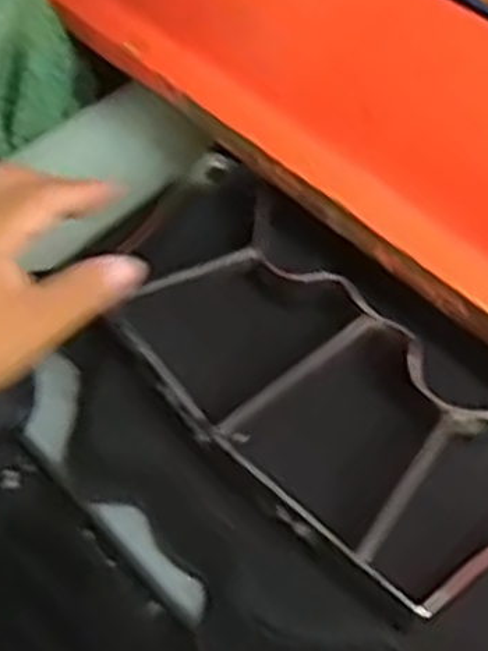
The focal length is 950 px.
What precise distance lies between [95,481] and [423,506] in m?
0.166

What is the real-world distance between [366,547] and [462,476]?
8.1 cm

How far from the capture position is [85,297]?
43.6cm

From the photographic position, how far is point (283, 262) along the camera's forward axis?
1.760 ft

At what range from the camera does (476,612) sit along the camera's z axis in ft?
1.637

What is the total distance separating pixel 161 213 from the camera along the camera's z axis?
56.1 centimetres

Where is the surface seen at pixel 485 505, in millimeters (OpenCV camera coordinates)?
(119, 86, 496)

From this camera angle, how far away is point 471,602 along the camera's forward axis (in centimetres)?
50.0

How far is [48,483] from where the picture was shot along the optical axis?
55.4 centimetres

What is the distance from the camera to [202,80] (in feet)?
1.829

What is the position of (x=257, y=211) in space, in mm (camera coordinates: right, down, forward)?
(7, -67, 551)

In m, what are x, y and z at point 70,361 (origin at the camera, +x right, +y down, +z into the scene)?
(-0.098, 0.019, 0.544)

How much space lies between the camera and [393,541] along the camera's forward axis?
501mm

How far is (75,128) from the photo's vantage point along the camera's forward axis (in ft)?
2.118

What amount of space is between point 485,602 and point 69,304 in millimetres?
252

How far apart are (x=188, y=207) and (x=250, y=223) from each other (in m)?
0.039

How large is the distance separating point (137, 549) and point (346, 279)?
17.7cm

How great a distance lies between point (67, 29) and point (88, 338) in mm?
225
